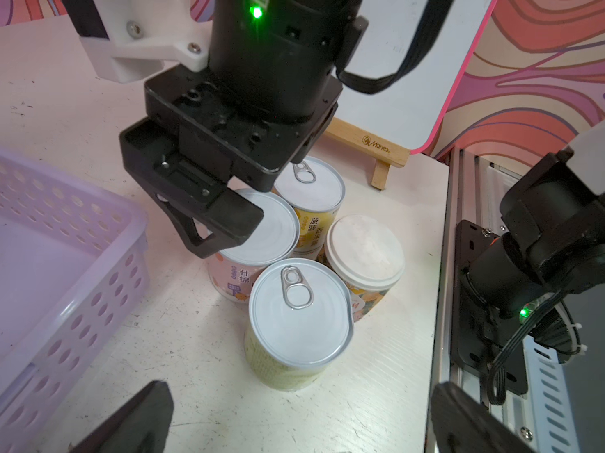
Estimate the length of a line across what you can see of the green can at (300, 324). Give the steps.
Physical span ≈ 7.0 cm
Edge pixels: (248, 319), (353, 330)
Span in pixels = √((353 - 248)² + (330 - 319)²) = 106 px
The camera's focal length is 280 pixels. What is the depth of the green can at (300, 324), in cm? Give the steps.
Depth = focal length · physical span / span in pixels = 280 · 7.0 / 106 = 18.5 cm
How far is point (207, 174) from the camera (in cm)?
13.1
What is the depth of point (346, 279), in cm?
20.2
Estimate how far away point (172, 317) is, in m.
0.222
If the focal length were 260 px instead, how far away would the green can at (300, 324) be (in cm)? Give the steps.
Depth = focal length · physical span / span in pixels = 260 · 7.0 / 106 = 17.2 cm
